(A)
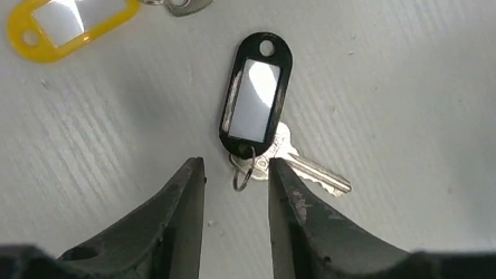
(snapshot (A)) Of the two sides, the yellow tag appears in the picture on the left.
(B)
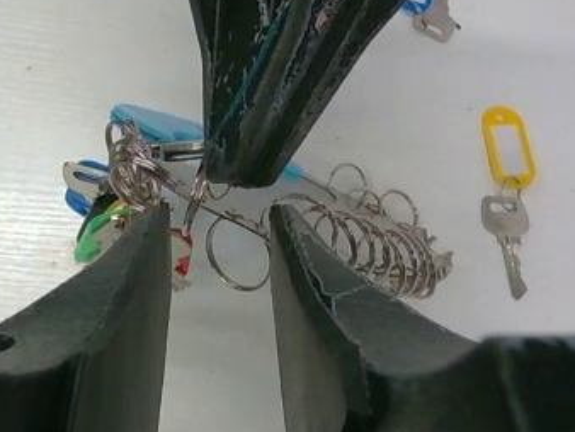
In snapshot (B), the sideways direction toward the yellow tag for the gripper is right.
